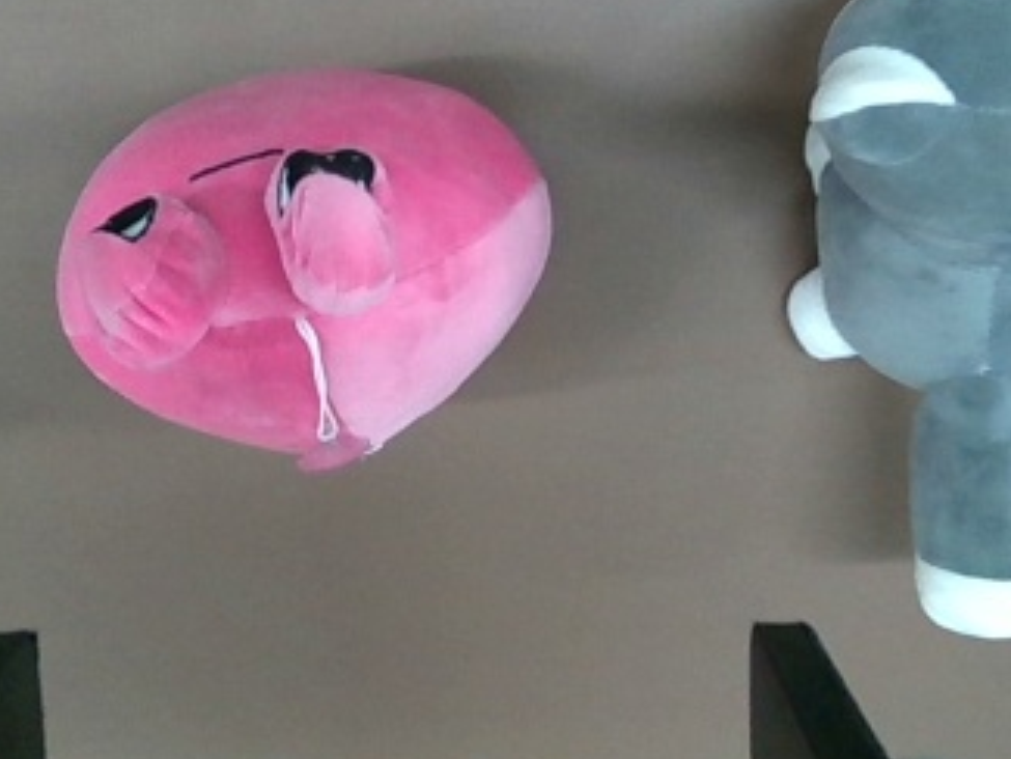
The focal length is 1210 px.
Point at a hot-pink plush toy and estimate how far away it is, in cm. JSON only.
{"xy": [306, 250], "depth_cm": 35.1}
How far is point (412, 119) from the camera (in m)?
0.428
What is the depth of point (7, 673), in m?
0.138
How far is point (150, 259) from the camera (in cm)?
35.5
